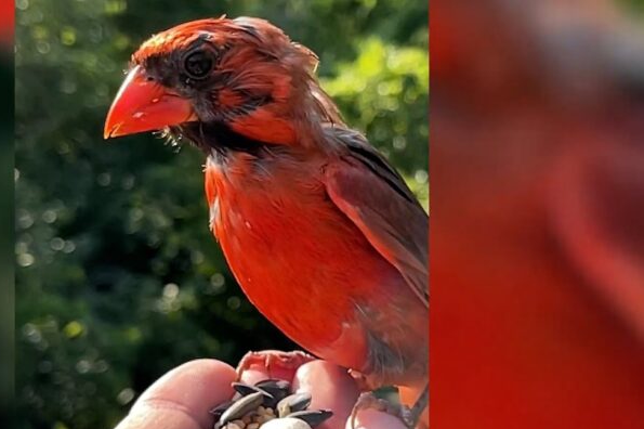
The depth at the red cardinal is 37.3 centimeters.
